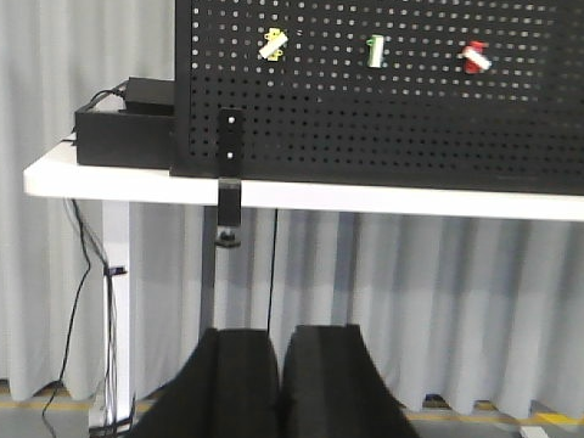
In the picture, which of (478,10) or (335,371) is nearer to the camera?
(335,371)

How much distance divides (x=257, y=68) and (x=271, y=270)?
879 millimetres

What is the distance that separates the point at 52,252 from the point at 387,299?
2.942 ft

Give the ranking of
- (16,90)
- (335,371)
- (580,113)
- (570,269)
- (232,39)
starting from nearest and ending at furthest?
(335,371) < (232,39) < (580,113) < (16,90) < (570,269)

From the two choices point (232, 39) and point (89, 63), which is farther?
point (89, 63)

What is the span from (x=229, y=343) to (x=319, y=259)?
1463 mm

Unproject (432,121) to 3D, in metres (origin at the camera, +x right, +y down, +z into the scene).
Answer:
(0.183, -0.127, 0.782)

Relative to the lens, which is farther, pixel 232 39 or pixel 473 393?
pixel 473 393

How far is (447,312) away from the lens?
5.521ft

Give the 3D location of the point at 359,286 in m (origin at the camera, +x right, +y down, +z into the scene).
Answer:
(0.179, 0.180, 1.595)

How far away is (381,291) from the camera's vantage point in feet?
5.357

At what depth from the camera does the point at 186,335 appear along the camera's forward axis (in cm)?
160.3

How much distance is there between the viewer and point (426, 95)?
0.770 metres

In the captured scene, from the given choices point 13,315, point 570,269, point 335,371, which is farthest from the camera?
point 570,269

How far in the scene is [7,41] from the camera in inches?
53.56

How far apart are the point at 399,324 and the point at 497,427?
413 mm

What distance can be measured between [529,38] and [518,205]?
0.701 ft

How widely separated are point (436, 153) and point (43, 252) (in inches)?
44.99

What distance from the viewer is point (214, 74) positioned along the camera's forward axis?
0.738 metres

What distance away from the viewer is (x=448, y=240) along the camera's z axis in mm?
1601

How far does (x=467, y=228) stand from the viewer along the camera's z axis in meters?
1.595

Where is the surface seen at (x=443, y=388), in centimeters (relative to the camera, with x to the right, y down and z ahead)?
(44.2, 49.6, 177.0)

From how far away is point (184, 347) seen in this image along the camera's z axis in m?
1.616
